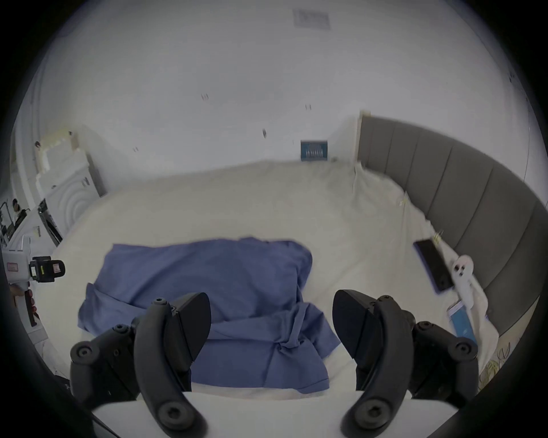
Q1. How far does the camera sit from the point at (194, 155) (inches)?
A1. ~37.1in

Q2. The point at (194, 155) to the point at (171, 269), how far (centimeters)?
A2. ~86.7cm

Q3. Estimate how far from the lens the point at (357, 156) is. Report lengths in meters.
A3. ~0.884m

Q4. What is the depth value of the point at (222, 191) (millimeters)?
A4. ~649mm

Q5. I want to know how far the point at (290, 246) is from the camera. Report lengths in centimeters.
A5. ~35.5cm

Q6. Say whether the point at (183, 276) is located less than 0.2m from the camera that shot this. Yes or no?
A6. no

